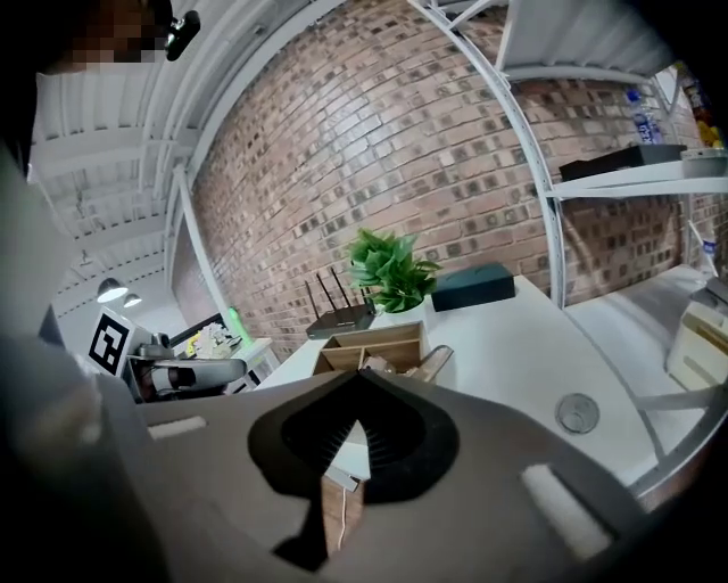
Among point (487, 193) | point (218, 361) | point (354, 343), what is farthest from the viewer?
point (487, 193)

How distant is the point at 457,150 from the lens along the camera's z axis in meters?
0.423

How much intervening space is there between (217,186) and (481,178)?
1.630m

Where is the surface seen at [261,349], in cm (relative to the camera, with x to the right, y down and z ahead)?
(-51.7, 31.0, 76.6)

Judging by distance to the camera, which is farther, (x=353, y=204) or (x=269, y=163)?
(x=269, y=163)

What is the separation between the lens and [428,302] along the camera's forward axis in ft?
1.882

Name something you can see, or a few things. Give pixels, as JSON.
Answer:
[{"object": "container", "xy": [370, 343]}]

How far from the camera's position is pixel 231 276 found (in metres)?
1.263

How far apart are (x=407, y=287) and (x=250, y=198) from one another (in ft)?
3.456

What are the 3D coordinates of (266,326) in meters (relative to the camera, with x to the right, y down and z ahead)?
(-0.785, 0.314, 1.270)

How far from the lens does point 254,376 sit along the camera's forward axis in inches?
57.72

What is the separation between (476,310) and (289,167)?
3.101 ft

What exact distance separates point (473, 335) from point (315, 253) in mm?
715

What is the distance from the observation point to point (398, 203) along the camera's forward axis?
1.871 ft

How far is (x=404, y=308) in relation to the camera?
36.1 cm

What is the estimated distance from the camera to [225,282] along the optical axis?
136.5 cm

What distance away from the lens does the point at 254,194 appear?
0.829m

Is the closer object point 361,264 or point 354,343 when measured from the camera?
point 354,343
